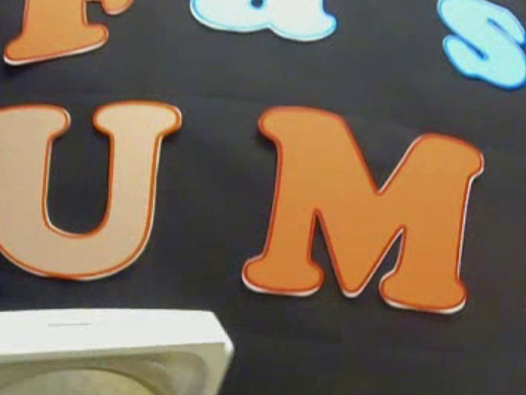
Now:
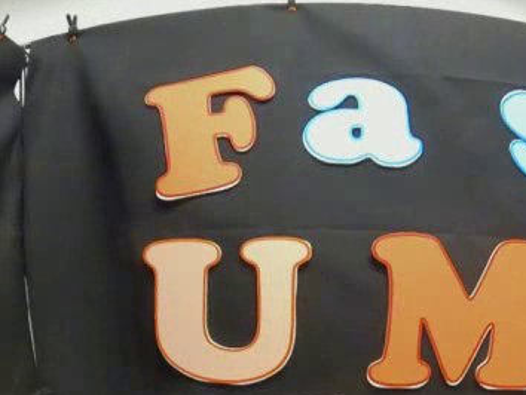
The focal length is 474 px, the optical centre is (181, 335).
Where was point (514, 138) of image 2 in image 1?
[450, 34]
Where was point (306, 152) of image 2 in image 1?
[192, 17]
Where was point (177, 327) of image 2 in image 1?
[12, 208]
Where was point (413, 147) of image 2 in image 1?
[325, 23]
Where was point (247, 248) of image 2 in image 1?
[102, 114]
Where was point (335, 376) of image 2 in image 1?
[202, 275]
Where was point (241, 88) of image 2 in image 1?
out of view
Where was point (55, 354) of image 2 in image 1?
out of view
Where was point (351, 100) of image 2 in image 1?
out of view
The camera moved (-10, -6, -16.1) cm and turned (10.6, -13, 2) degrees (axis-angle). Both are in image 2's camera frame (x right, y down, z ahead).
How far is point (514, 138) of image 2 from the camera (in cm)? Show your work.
In image 1: (450, 34)
Lens distortion: too large to triangulate
Depth ≈ 70.5 cm
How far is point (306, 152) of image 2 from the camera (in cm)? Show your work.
In image 1: (192, 17)
Lens distortion: too large to triangulate
Depth ≈ 84.3 cm
